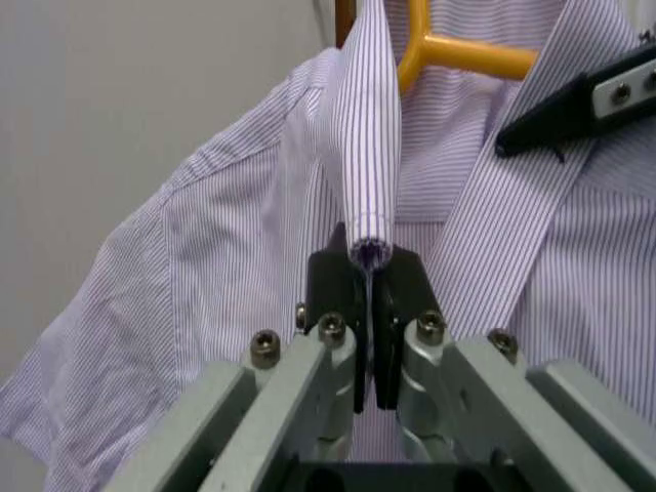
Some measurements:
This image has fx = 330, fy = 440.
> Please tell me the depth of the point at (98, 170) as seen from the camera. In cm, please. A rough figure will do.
49 cm.
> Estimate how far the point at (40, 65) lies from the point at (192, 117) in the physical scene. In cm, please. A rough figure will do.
21 cm.
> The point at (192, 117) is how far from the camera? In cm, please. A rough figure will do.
59 cm.
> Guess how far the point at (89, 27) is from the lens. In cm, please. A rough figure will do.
49 cm.
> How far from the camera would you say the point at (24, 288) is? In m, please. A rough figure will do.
0.43 m.
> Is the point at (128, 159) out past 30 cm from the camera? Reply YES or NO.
YES.
